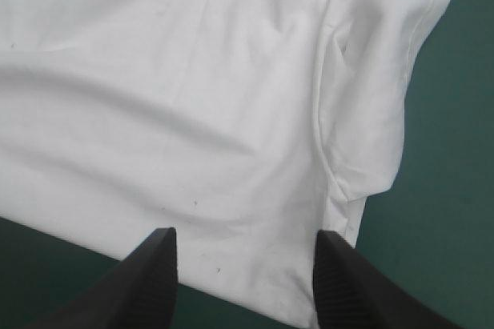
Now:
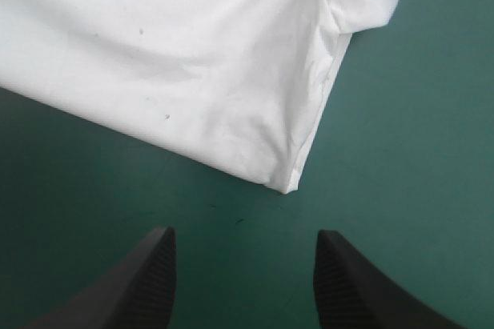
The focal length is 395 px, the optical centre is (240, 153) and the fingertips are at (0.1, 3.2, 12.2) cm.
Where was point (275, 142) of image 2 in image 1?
[308, 292]
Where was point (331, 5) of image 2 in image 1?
[338, 179]
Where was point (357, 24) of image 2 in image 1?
[362, 193]
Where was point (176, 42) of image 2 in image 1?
[222, 208]
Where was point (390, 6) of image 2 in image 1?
[390, 174]
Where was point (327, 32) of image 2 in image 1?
[337, 201]
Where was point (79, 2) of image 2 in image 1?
[150, 184]
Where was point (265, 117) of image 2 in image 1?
[297, 269]
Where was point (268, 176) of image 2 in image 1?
[308, 322]
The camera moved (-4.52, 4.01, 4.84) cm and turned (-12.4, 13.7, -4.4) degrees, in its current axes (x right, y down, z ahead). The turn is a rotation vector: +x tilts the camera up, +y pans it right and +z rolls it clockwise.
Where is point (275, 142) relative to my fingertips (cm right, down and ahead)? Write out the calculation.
Match in image 1: (308, 292)
Lens distortion: small
With the camera's turn undone = (308, 292) rotated by (12.4, -13.7, 4.4) degrees = (205, 201)
Shift in x = 205 − 275 = -70 px
Pixels from centre = 205 − 240 = -35 px
Depth = (focal length × move right − pixels from centre × move ahead) / shift = (395 × (-4.52) − (-35) × 4.84) / (-70) = (-1785.4 − (-169.4)) / (-70) = -1616 / (-70) = 23.1 cm
Right of the camera = (x − centre x) × depth / focal length = (275 − 240) × 23.1 / 395 = 2.0 cm
Down from the camera = (y − centre y) × depth / focal length = (142 − 153) × 23.1 / 395 = -0.6 cm
Offset = (right, down, depth) − fingertips = (2.0, -0.6, 23.1) − (0.1, 3.2, 12.2) = (1.9, -3.8, 10.9) cm
Would closing now pinch that exact spot? no
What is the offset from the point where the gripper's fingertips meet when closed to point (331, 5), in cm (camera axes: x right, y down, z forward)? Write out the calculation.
Match in image 1: (338, 179)
Lens distortion: small
With the camera's turn undone = (338, 179) rotated by (12.4, -13.7, 4.4) degrees = (243, 97)
Shift in y = 97 − 5 = 92 px
Pixels from centre = 97 − 153 = -56 px
Depth = (focal length × move down − pixels from centre × move ahead) / shift = (395 × 4.01 − (-56) × 4.84) / 92 = (1583.95 − (-271.04)) / 92 = 1854.99 / 92 = 20.2 cm
Right of the camera = (x − centre x) × depth / focal length = (331 − 240) × 20.2 / 395 = 4.7 cm
Down from the camera = (y − centre y) × depth / focal length = (5 − 153) × 20.2 / 395 = -7.6 cm
Offset = (right, down, depth) − fingertips = (4.7, -7.6, 20.2) − (0.1, 3.2, 12.2) = (4.6, -10.8, 8.0) cm
Would closing now pinch that exact spot? no
